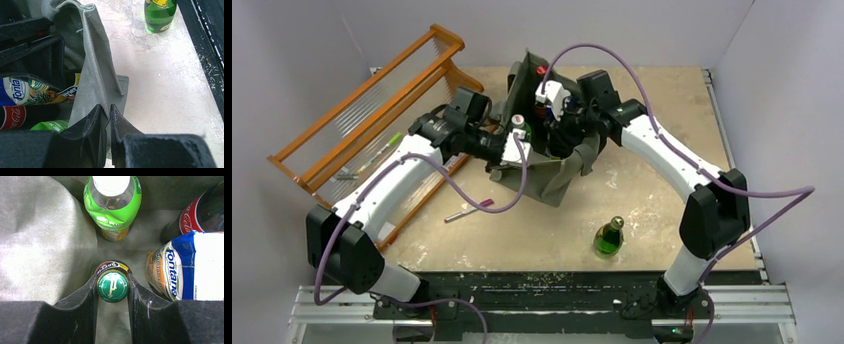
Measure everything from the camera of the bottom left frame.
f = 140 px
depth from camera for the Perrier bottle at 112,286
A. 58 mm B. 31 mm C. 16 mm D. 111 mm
D
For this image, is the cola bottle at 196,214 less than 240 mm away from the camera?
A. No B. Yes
B
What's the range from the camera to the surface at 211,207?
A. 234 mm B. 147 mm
B
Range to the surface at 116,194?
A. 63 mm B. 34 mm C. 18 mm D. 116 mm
D
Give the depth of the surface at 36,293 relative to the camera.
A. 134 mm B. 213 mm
A
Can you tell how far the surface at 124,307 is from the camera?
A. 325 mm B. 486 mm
A
